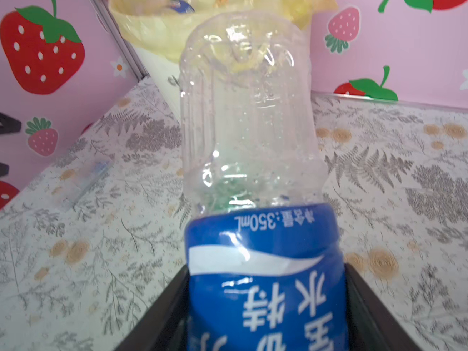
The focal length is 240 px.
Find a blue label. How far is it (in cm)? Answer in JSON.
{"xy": [263, 267], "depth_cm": 6.7}
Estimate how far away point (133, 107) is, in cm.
67.7
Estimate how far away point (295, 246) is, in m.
0.069
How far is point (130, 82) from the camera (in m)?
0.802
